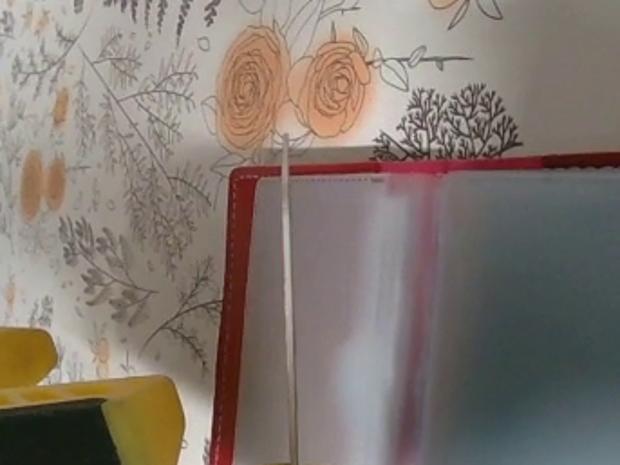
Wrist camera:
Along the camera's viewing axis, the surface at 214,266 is 23.0 centimeters out.
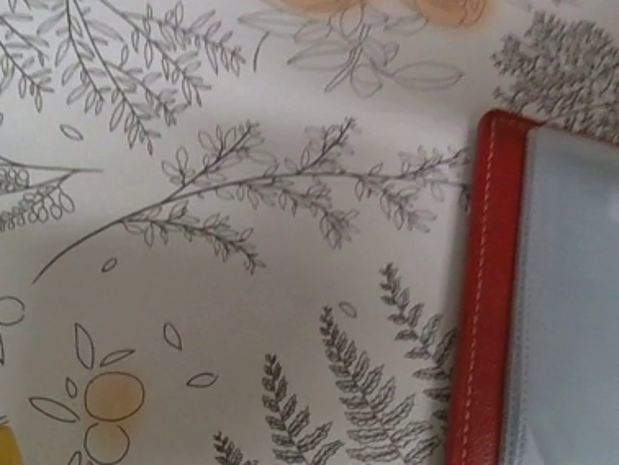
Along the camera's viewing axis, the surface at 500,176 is 16.9 centimeters out.
